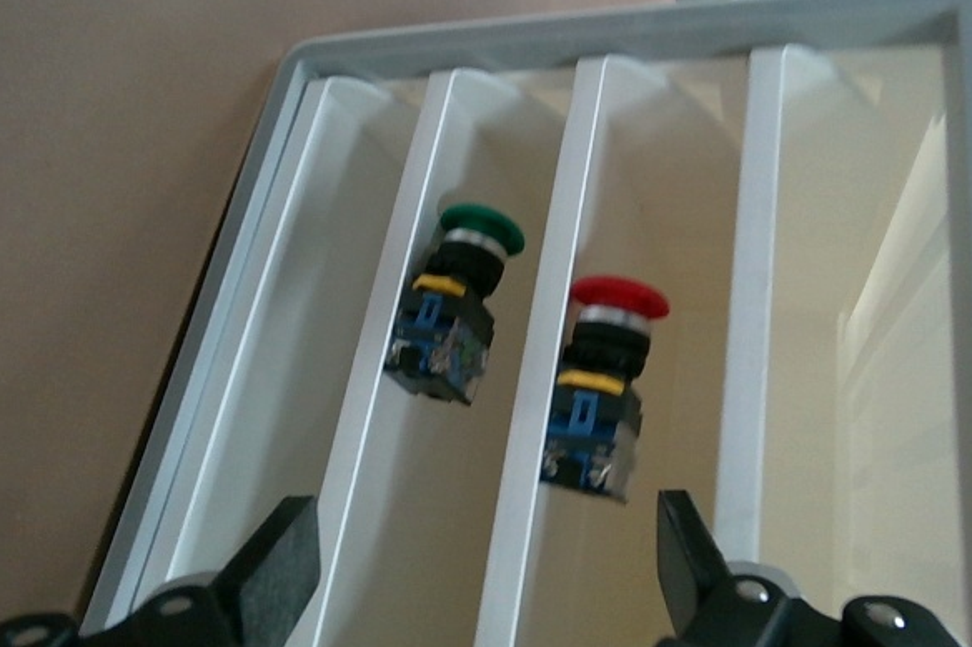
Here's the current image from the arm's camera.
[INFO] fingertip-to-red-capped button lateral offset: 0.040 m right.
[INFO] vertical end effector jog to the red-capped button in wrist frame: 0.048 m up.
